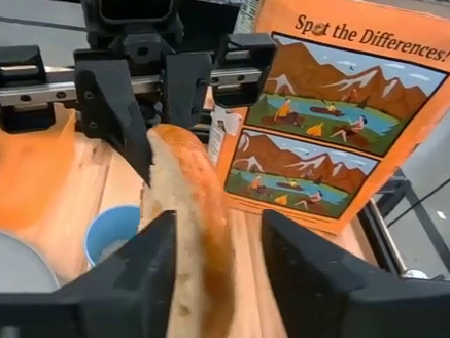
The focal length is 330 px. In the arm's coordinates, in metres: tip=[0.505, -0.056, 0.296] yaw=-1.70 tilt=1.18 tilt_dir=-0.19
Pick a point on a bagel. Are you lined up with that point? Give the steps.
Bagel: pixel (185, 190)
Where the gripper would land if lowered straight down: (223, 221)
Offset right in the picture ≈ -0.013 m
Offset up in the picture ≈ 0.011 m
Picture right, in the arm's axes = (cos(yaw), sin(yaw)) = (cos(-1.70), sin(-1.70)) = (-0.129, -0.992)
Picture up, in the arm's axes = (-sin(yaw), cos(yaw)) = (0.992, -0.129)
Move = offset right × picture right + offset up × picture up = -0.013 × (-0.129, -0.992) + 0.011 × (0.992, -0.129) = (0.013, 0.011) m
New position = tip + move = (0.505, -0.056) + (0.013, 0.011) = (0.518, -0.045) m
Distance to move = √(0.013² + 0.011²) = 0.017 m
Lined up (within 0.02 m)? 0.017 < 0.02, so yes
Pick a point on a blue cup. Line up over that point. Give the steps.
Blue cup: pixel (114, 226)
Where the gripper would land if lowered straight down: (223, 221)
Offset right in the picture ≈ -0.062 m
Offset up in the picture ≈ 0.146 m
Picture right, in the arm's axes = (cos(yaw), sin(yaw)) = (cos(-1.70), sin(-1.70)) = (-0.129, -0.992)
Picture up, in the arm's axes = (-sin(yaw), cos(yaw)) = (0.992, -0.129)
Move = offset right × picture right + offset up × picture up = -0.062 × (-0.129, -0.992) + 0.146 × (0.992, -0.129) = (0.153, 0.043) m
New position = tip + move = (0.505, -0.056) + (0.153, 0.043) = (0.658, -0.013) m
Distance to move = √(0.153² + 0.043²) = 0.159 m
Lined up before the move (within 0.02 m)? 0.159 ≥ 0.02, so no
